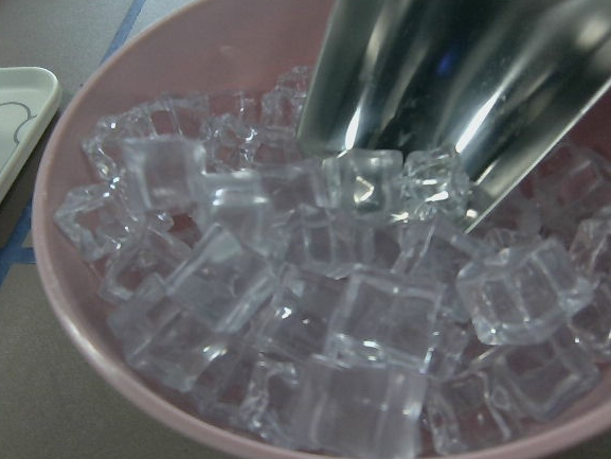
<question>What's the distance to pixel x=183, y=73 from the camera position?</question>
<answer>Its depth is about 206 mm.</answer>
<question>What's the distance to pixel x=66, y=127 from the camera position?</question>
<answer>Its depth is about 162 mm.</answer>
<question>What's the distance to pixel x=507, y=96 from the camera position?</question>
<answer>Its depth is about 173 mm.</answer>
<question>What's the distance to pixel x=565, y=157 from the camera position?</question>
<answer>Its depth is about 188 mm.</answer>
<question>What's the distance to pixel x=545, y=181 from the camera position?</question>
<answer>Its depth is about 172 mm.</answer>
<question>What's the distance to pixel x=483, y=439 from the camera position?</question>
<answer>Its depth is about 110 mm.</answer>
